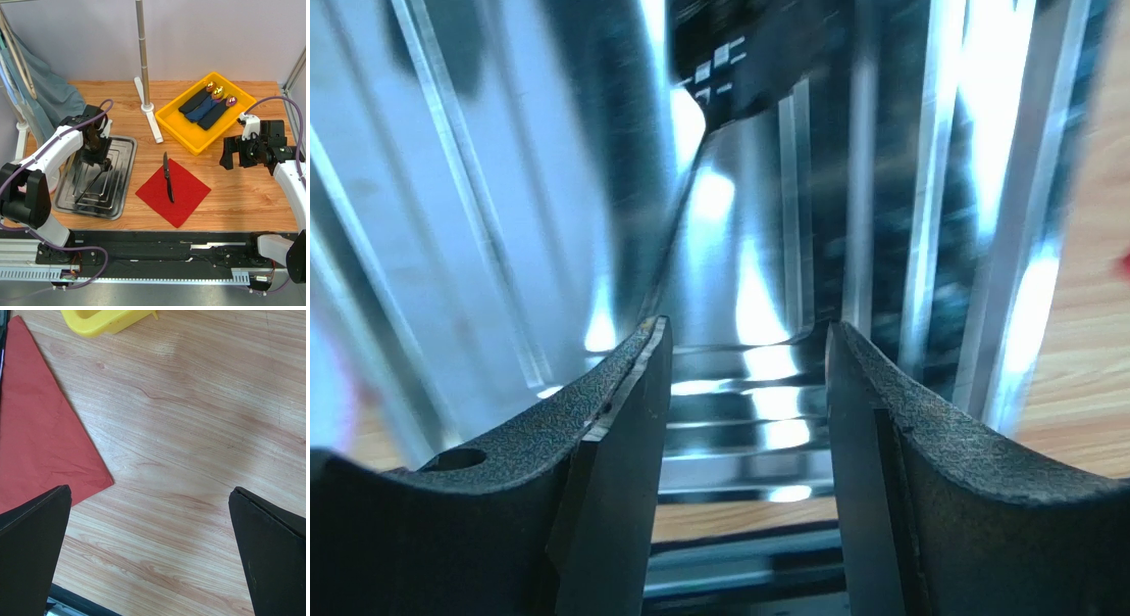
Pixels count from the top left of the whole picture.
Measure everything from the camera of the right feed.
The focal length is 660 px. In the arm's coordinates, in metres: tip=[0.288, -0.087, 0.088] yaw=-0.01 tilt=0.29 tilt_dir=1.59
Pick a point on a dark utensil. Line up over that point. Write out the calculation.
Dark utensil: at (749, 19)
Spot straight below the gripper: (753, 173)
Error right in the image ~ -0.002 m
Error up in the image ~ 0.050 m
Image right, in the arm's axes = (cos(yaw), sin(yaw)) = (cos(-0.01), sin(-0.01)) = (1.000, -0.010)
Image up, in the arm's axes = (-sin(yaw), cos(yaw)) = (0.010, 1.000)
Move = error right * image right + error up * image up = -0.002 * (1.000, -0.010) + 0.050 * (0.010, 1.000) = (-0.002, 0.050) m
Target = tip + move = (0.288, -0.087) + (-0.002, 0.050) = (0.286, -0.037) m
Distance to move = sqrt((-0.002)**2 + 0.050**2) = 0.050 m
Lined up before the move (within 0.02 m)? 0.050 >= 0.02, so no
